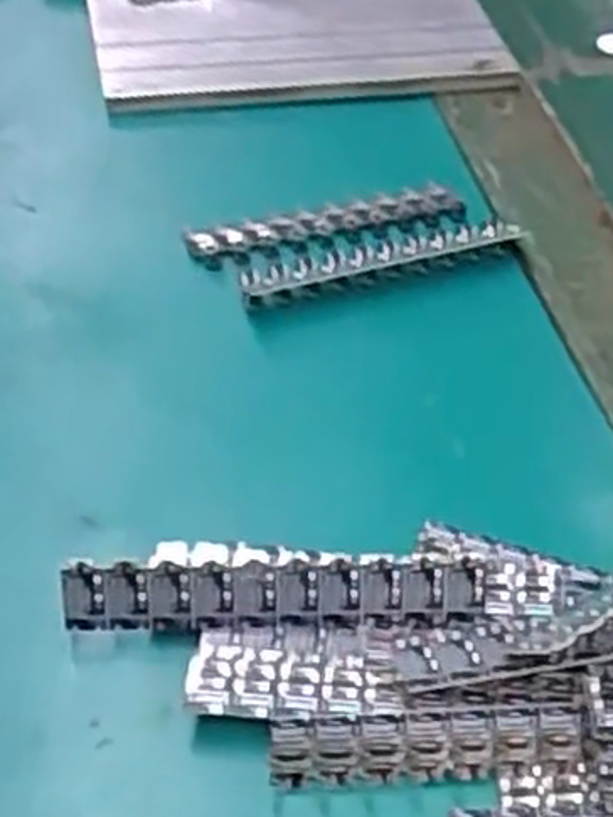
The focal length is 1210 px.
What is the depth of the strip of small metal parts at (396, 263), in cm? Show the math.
Edges: (239, 290), (518, 226)
Actual span ≈ 10.5 cm
Span in the image = sqrt((518 - 239)^2 + (290 - 226)^2) = 286 px
Depth = focal length * actual span / span in the image = 1210 * 10.5 / 286 = 44.4 cm
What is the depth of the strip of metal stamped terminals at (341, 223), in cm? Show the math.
Edges: (184, 247), (460, 198)
Actual span ≈ 10.6 cm
Span in the image = sqrt((460 - 184)^2 + (247 - 198)^2) = 280 px
Depth = focal length * actual span / span in the image = 1210 * 10.6 / 280 = 45.8 cm
